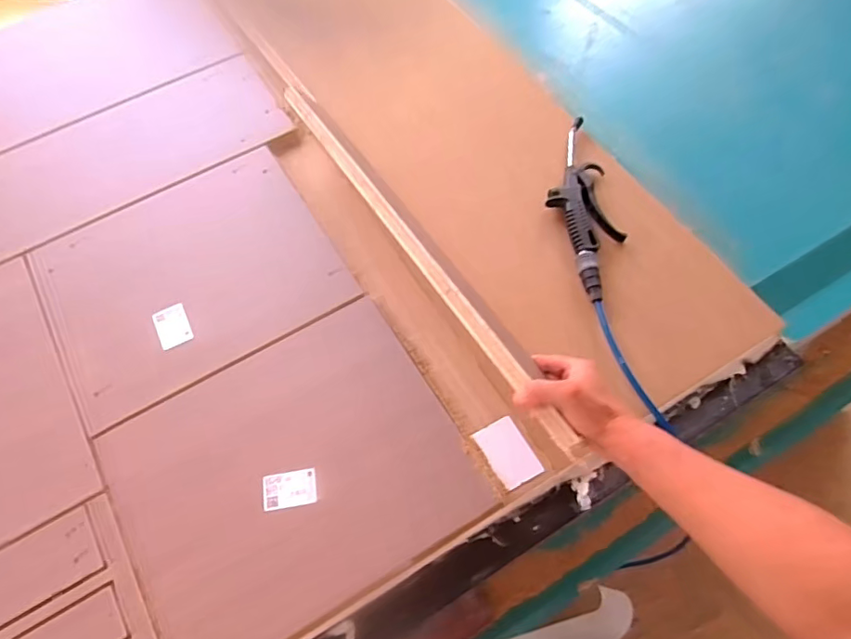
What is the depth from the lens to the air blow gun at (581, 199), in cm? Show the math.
Edge pixels: (579, 117), (597, 303)
Real size across the view ≈ 27.5 cm
Size in the image = √((597 - 579)² + (303 - 117)²) = 187 px
Focal length ≈ 530 px
Depth = focal length × real size / size in the image = 530 × 27.5 / 187 = 77.9 cm
